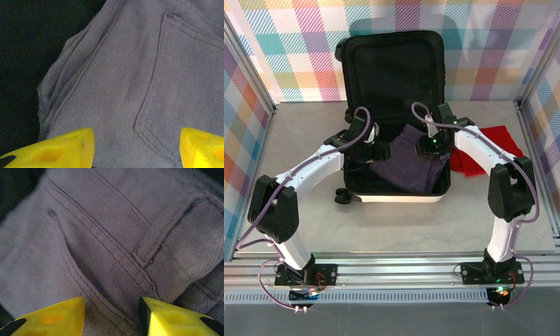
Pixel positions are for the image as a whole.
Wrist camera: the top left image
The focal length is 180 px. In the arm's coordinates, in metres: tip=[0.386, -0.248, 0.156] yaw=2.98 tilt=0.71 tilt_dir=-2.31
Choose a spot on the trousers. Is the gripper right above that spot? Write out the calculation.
Trousers: pixel (174, 61)
Going straight down, the gripper lands at: (109, 123)
Offset right in the image ≈ 0.059 m
Offset up in the image ≈ 0.051 m
Image right, in the arm's axes = (cos(yaw), sin(yaw)) = (cos(2.98), sin(2.98)) = (-0.987, 0.161)
Image up, in the arm's axes = (-sin(yaw), cos(yaw)) = (-0.161, -0.987)
Move = offset right × image right + offset up × image up = 0.059 × (-0.987, 0.161) + 0.051 × (-0.161, -0.987) = (-0.066, -0.041) m
Target = tip + move = (0.386, -0.248) + (-0.066, -0.041) = (0.320, -0.289) m
Distance to move = √((-0.066)² + (-0.041)²) = 0.078 m
Lined up (within 0.02 m)? 0.078 ≥ 0.02, so no
